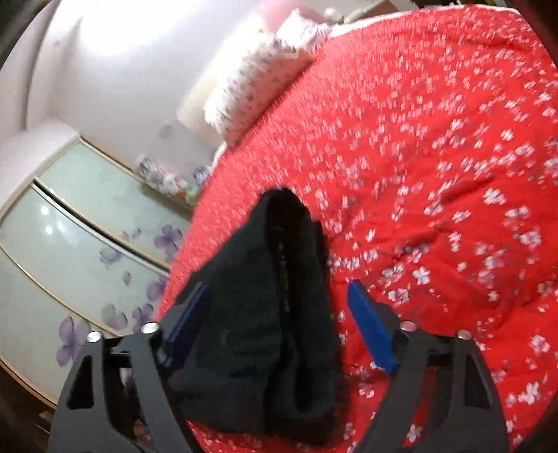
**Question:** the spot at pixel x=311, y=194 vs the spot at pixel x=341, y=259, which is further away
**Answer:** The spot at pixel x=311, y=194.

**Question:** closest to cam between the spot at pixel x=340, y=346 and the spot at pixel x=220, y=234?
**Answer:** The spot at pixel x=340, y=346.

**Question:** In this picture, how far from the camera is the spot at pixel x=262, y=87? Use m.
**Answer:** 0.908 metres.

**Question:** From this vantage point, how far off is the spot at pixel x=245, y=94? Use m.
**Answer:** 0.940 metres.

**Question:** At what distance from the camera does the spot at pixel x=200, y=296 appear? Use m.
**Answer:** 0.097 metres.

